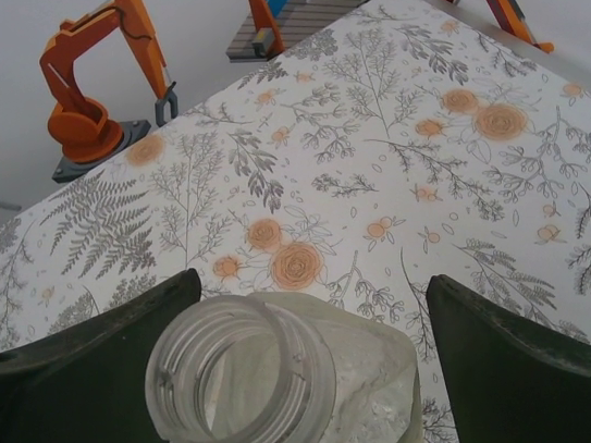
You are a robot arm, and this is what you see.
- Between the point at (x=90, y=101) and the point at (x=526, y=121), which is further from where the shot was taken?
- The point at (x=90, y=101).
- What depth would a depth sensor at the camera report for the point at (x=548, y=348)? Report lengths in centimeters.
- About 7.9 centimeters.
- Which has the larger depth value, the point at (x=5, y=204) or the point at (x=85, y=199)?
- The point at (x=5, y=204).
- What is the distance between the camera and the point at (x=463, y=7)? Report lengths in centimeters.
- About 45.0 centimeters.
